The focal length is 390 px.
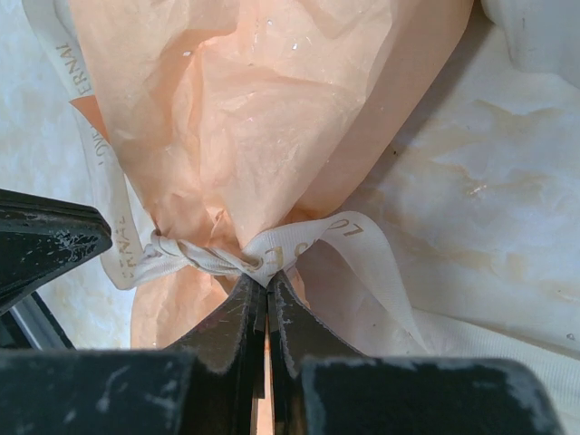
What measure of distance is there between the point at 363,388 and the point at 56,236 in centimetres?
12.4

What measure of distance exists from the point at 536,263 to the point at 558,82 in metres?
0.07

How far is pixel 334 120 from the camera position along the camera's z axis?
11.1 centimetres

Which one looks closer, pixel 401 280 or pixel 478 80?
pixel 478 80

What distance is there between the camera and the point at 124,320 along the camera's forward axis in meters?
0.28

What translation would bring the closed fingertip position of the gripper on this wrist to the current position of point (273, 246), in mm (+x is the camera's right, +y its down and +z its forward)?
(4, -12, -23)

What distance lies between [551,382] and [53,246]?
188 millimetres

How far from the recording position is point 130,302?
0.914 ft

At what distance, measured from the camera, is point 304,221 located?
5.18 inches

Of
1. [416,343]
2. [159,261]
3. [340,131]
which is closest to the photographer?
[340,131]

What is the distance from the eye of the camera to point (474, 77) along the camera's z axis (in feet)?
0.52

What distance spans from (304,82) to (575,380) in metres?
0.15

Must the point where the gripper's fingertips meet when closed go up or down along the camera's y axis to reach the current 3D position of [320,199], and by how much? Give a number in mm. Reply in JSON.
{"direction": "up", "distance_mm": 28}

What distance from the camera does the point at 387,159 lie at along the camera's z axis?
0.18 metres

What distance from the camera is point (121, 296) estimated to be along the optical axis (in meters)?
0.28

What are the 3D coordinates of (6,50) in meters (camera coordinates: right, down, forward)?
(-0.257, -0.152, 0.344)

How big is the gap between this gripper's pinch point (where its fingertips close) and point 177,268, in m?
0.04

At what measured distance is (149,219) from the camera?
164 mm

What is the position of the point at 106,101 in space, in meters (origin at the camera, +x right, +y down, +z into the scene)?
(-0.066, -0.042, 0.137)

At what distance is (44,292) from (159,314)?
236 mm

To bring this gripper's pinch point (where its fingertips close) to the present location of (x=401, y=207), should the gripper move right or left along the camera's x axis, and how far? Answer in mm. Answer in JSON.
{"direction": "right", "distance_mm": 58}

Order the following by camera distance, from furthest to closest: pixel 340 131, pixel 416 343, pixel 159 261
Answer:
pixel 416 343, pixel 159 261, pixel 340 131

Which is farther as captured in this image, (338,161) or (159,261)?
(159,261)

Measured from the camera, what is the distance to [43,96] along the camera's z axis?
318 mm

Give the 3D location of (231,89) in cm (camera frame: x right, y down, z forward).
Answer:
(-1.8, -4.0, 12.1)

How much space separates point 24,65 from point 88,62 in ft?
0.88

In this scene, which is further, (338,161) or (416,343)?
(416,343)
